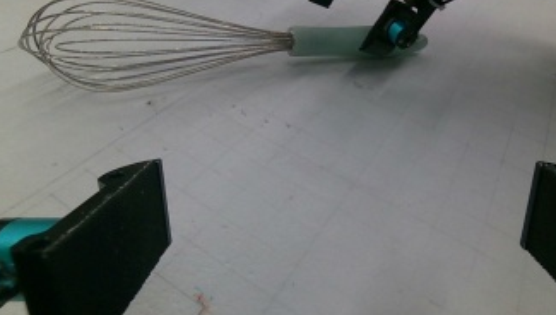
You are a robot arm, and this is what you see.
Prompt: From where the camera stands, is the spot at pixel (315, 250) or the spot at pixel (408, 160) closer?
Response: spot at pixel (315, 250)

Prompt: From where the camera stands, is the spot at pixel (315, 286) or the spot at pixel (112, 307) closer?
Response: spot at pixel (112, 307)

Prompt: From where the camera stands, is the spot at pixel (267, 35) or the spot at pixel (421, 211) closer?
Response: spot at pixel (421, 211)

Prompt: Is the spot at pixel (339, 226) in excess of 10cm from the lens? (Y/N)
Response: Y

